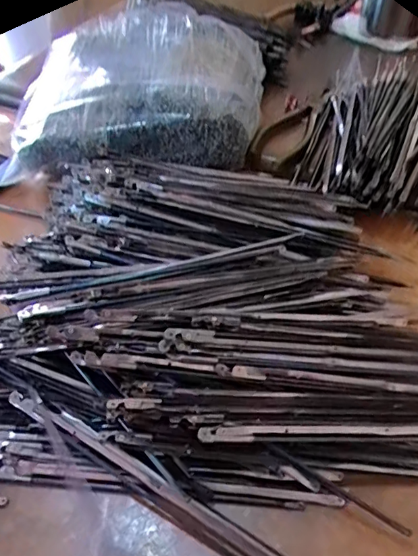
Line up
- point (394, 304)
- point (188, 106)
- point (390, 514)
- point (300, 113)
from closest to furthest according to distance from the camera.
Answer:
point (390, 514), point (394, 304), point (188, 106), point (300, 113)

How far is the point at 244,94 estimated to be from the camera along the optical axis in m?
0.461

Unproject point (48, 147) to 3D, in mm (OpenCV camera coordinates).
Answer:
(-142, -116, 438)

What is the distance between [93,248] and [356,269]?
178 millimetres

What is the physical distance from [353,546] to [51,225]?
287 mm

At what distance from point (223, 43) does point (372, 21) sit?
0.813 feet

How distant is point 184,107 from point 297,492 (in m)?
0.309

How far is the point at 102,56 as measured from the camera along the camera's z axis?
0.498 metres

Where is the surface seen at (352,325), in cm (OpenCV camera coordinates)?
(8.7, 2.9, 30.3)

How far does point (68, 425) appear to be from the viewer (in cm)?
27.0

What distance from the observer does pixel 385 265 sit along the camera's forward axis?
0.342 m

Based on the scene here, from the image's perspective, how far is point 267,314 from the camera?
0.974 feet

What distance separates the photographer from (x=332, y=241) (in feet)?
1.134

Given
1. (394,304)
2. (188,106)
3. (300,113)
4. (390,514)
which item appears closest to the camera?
(390,514)

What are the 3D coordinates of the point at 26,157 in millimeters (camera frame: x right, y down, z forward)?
(-162, -107, 436)

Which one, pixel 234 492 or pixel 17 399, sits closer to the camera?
pixel 234 492

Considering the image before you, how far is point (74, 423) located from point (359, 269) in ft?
0.669

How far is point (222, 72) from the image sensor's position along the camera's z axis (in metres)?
0.462

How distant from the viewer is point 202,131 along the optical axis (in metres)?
0.430

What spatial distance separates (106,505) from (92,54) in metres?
0.425

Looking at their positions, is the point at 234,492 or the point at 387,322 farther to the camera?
the point at 387,322

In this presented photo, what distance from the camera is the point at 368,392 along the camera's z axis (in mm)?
281
